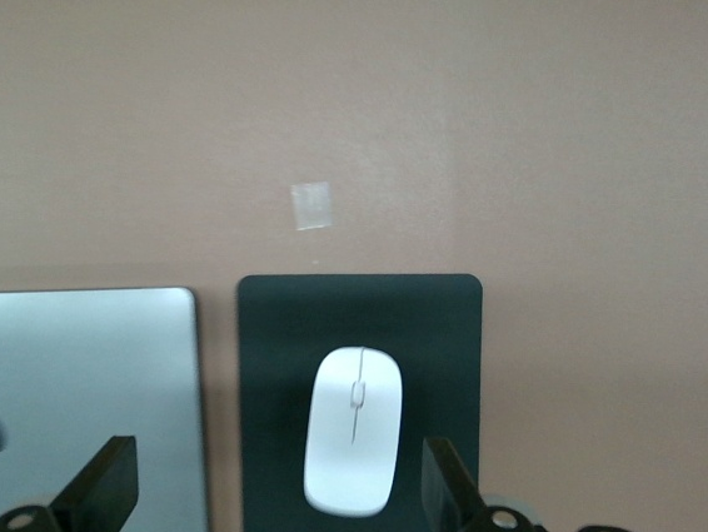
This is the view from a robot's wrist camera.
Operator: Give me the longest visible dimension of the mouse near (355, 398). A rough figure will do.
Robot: 12cm.
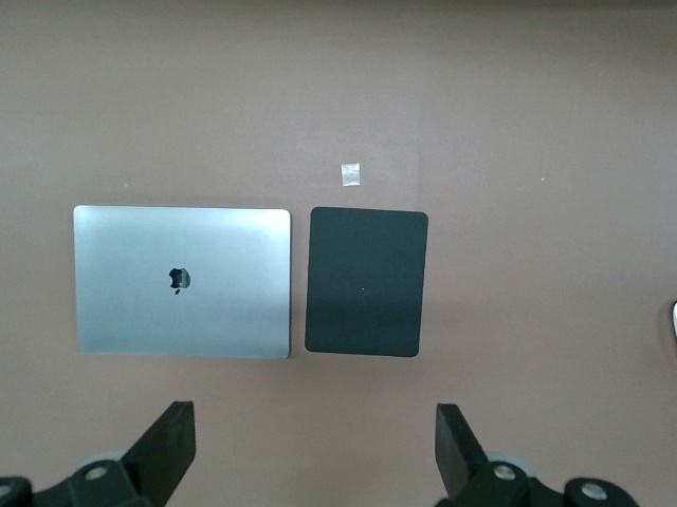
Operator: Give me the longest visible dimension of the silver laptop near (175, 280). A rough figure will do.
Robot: 31cm.
